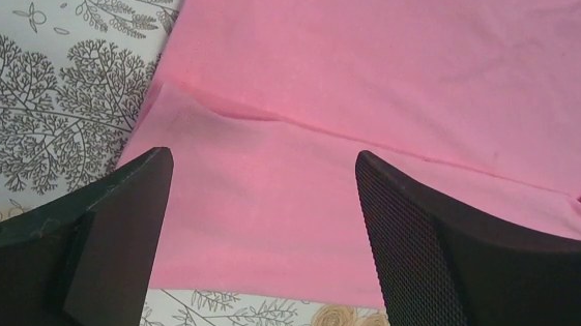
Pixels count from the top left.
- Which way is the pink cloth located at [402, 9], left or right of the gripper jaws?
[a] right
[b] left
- [a]
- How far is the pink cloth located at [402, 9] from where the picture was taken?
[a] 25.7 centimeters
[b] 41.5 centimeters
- [a]
